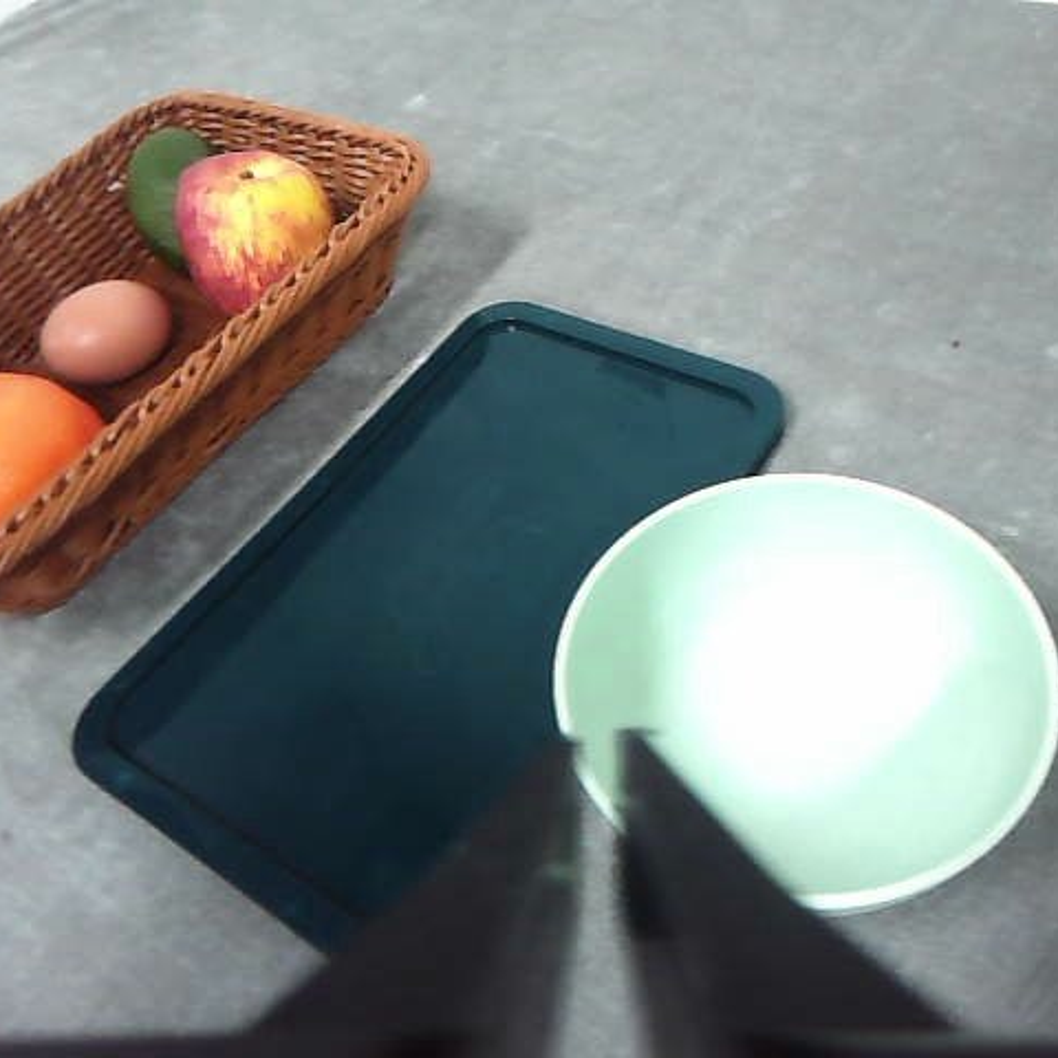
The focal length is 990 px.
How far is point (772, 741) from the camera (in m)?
0.327
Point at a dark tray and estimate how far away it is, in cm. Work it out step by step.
Position in the image: (344, 695)
Edge pixels: (192, 852), (684, 353)
Size in the image = sqrt((684 - 192)^2 + (852 - 353)^2) = 701 px
Actual size: about 26.9 cm
Distance from the camera = focal length * actual size / size in the image = 990 * 26.9 / 701 = 38.0 cm
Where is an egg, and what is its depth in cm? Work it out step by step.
Position in the image: (109, 329)
Edge pixels: (105, 281), (105, 382)
Size in the image = 382 - 281 = 101 px
Actual size: about 4.6 cm
Distance from the camera = focal length * actual size / size in the image = 990 * 4.6 / 101 = 45.1 cm
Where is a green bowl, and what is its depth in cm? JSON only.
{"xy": [821, 644], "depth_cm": 34.6}
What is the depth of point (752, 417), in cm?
40.8
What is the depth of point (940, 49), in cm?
56.7
